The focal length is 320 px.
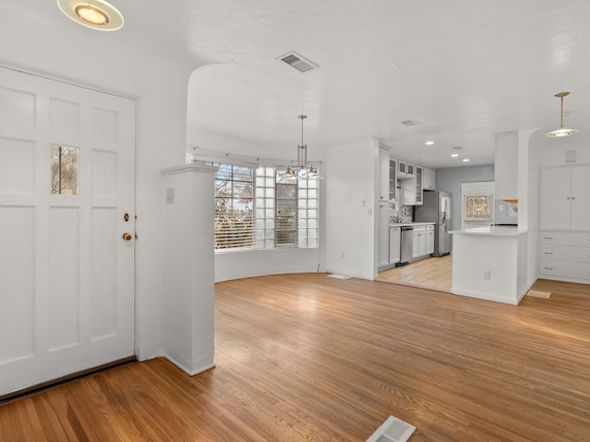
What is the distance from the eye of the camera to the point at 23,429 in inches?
70.3

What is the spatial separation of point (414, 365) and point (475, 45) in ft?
8.45

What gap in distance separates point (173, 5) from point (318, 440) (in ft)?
8.93

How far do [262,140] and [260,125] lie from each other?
0.97 m

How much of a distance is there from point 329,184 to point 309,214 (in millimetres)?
723

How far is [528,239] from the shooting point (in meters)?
5.20

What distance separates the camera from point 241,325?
356cm

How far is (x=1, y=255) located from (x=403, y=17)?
9.98 ft

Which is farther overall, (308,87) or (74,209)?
(308,87)

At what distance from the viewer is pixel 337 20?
87.4 inches

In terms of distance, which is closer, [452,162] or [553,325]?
[553,325]

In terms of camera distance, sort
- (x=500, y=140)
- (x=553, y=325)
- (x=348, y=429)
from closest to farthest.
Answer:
(x=348, y=429) → (x=553, y=325) → (x=500, y=140)

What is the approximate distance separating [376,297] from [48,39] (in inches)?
177

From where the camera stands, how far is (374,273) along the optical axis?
597 cm

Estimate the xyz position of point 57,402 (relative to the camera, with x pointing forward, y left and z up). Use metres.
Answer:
(2.04, 1.52, -1.16)

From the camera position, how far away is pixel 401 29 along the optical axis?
91.5 inches

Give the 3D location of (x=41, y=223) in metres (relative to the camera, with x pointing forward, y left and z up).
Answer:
(2.16, 1.72, -0.02)

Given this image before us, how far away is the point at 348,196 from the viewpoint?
6.24 meters

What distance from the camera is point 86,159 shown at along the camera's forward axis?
2.34m

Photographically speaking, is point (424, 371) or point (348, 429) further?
point (424, 371)

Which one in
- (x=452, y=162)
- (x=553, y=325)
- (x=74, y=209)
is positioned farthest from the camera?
(x=452, y=162)

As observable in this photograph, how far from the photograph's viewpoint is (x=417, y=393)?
2.24m

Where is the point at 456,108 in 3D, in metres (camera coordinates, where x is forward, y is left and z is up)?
(4.09, -2.01, 1.40)
